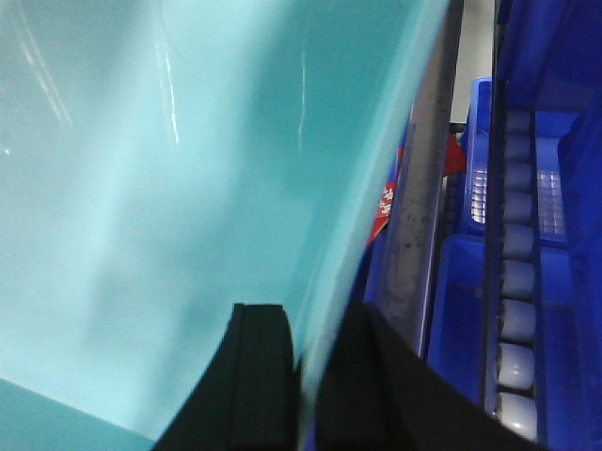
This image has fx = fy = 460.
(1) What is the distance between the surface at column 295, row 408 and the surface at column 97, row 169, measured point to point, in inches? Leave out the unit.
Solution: 5.5
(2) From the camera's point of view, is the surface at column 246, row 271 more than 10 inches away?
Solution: No
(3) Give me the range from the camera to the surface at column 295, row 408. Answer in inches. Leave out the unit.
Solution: 3.3
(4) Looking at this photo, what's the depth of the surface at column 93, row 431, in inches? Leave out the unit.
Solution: 7.3
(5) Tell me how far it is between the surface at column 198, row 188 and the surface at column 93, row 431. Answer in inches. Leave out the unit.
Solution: 4.2
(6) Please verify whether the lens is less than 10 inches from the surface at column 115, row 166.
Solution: Yes
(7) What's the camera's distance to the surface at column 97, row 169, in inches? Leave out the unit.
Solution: 7.3
